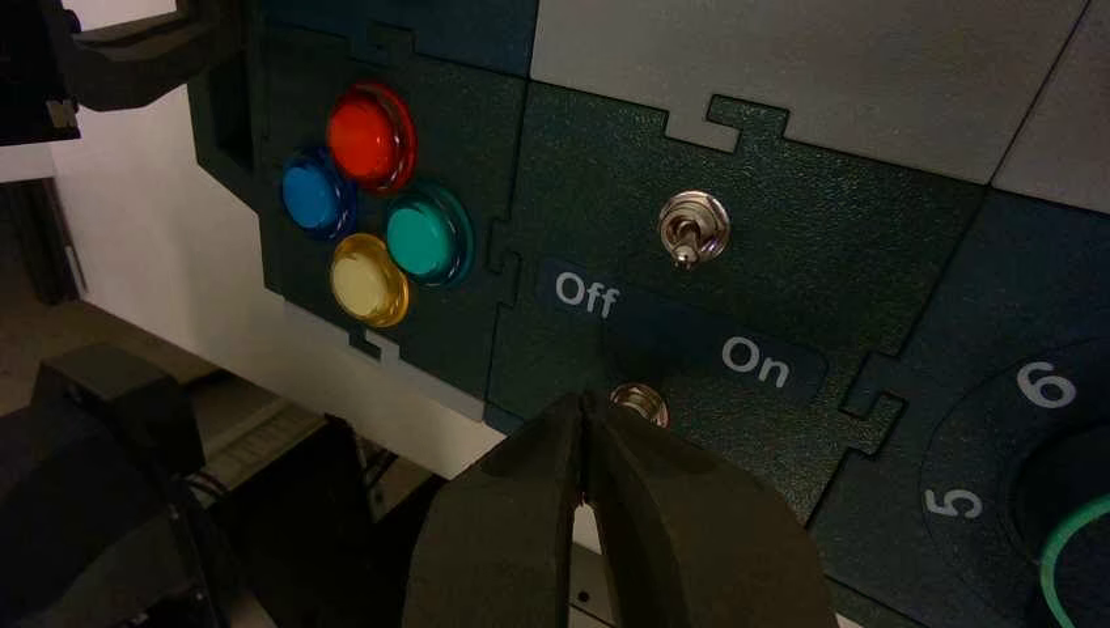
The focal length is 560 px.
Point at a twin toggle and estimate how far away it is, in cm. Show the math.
Location: (690, 232)
Edge pixels: (680, 192), (707, 260)
Apparent size = √((707 - 680)² + (260 - 192)²) = 73 px
Actual size ≈ 1.7 cm
Distance from the camera = focal length × actual size / apparent size = 560 × 1.7 / 73 = 13.0 cm
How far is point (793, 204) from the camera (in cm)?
12.1
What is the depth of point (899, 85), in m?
0.105
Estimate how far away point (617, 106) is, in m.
0.134
